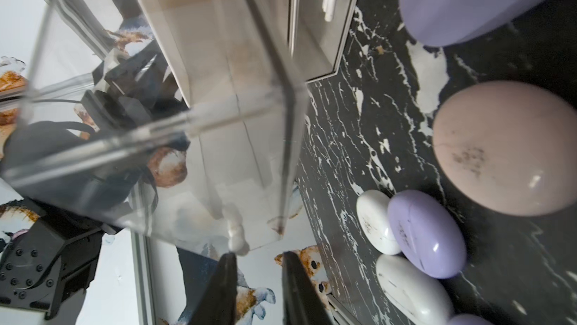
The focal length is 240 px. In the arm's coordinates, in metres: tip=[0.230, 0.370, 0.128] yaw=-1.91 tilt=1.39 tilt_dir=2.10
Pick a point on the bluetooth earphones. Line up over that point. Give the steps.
Bluetooth earphones: pixel (514, 149)
Spot straight below the gripper: (476, 196)
Error right in the picture ≈ -0.016 m, after correcting for the viewing angle (in raw pixels, the point is right of the landing spot)
Error up in the picture ≈ 0.023 m
Picture right, in the arm's axes = (cos(yaw), sin(yaw)) = (cos(-1.91), sin(-1.91)) = (-0.333, -0.943)
Picture up, in the arm's axes = (-sin(yaw), cos(yaw)) = (0.943, -0.333)
Move = error right × picture right + error up × picture up = -0.016 × (-0.333, -0.943) + 0.023 × (0.943, -0.333) = (0.027, 0.007) m
Goal = tip + move = (0.230, 0.370) + (0.027, 0.007) = (0.257, 0.377) m
Distance to move = √(0.027² + 0.007²) = 0.028 m
Lined up before moving (within 0.02 m)? 0.028 ≥ 0.02, so no
